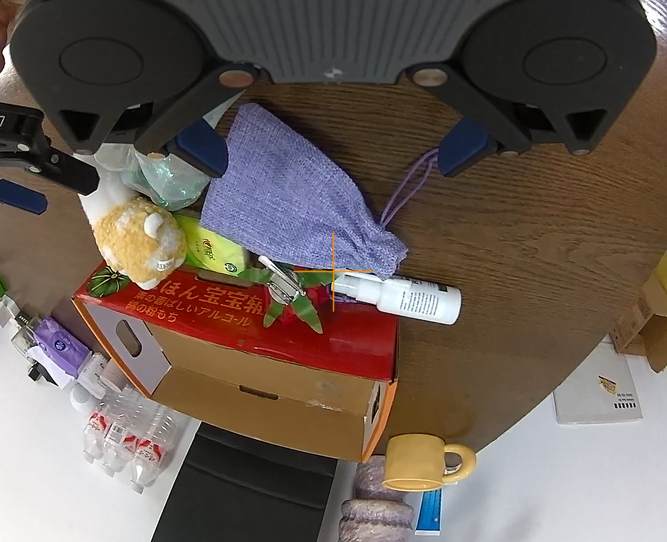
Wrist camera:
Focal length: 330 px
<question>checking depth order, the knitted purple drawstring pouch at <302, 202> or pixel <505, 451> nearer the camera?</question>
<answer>The knitted purple drawstring pouch at <302, 202></answer>
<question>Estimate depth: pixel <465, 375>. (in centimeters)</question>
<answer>32.7 centimeters</answer>
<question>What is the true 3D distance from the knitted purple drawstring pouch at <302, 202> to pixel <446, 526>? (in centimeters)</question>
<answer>70.6 centimeters</answer>
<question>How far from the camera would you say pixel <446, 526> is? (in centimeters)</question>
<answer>51.3 centimeters</answer>
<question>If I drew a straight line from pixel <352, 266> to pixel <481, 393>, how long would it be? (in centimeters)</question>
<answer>25.7 centimeters</answer>
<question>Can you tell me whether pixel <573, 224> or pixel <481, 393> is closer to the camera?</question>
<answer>Pixel <573, 224></answer>
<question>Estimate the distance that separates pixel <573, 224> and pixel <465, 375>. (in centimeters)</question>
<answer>20.1 centimeters</answer>
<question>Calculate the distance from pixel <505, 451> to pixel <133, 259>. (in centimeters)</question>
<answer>84.0 centimeters</answer>
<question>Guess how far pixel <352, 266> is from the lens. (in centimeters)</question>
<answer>22.0 centimeters</answer>
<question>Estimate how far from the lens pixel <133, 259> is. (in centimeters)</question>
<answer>19.8 centimeters</answer>
